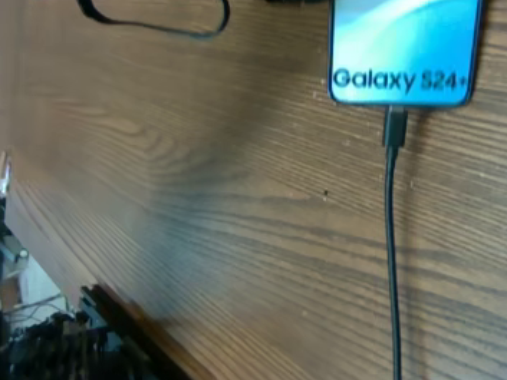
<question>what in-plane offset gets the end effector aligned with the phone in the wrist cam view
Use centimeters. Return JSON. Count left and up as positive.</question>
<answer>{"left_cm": -4.0, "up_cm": 4.2}</answer>
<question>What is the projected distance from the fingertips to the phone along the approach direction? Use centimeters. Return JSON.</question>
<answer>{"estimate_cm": 17.2}</answer>
